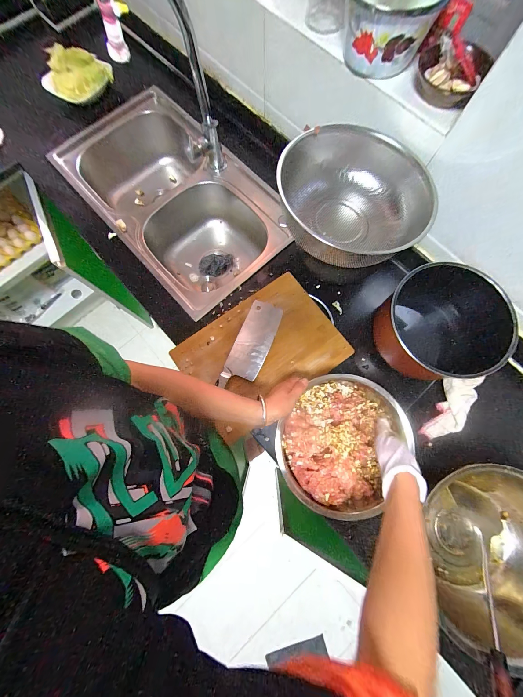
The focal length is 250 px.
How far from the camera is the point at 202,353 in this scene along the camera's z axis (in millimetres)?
592

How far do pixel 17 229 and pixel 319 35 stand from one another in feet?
3.904

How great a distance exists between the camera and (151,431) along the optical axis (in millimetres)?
279

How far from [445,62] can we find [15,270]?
146.6cm

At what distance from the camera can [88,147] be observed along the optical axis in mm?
757

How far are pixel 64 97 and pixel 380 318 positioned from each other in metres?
1.119

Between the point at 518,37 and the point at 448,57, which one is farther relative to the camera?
the point at 448,57

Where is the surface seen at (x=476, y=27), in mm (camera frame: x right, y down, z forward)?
(353, -528, 418)

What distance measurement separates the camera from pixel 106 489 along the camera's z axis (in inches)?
8.15

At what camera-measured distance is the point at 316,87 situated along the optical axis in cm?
61.9

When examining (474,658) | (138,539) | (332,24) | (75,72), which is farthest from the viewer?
(75,72)

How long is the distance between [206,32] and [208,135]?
33.7 cm

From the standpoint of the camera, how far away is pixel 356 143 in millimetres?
506

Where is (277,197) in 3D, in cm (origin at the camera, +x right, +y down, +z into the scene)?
(4.5, -42.1, 71.0)

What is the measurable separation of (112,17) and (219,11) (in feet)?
0.883

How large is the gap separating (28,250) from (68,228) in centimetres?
40.2

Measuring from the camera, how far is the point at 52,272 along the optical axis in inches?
50.55

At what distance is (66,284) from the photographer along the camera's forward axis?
52.26 inches

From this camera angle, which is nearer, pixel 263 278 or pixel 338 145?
pixel 338 145

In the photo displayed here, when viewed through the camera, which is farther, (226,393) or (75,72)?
(75,72)

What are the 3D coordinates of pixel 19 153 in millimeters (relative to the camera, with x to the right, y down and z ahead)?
(-714, -576, 750)

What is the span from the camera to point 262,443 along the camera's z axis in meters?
0.560

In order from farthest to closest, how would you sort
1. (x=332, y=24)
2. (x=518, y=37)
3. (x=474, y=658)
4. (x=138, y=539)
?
(x=332, y=24) > (x=474, y=658) > (x=518, y=37) > (x=138, y=539)
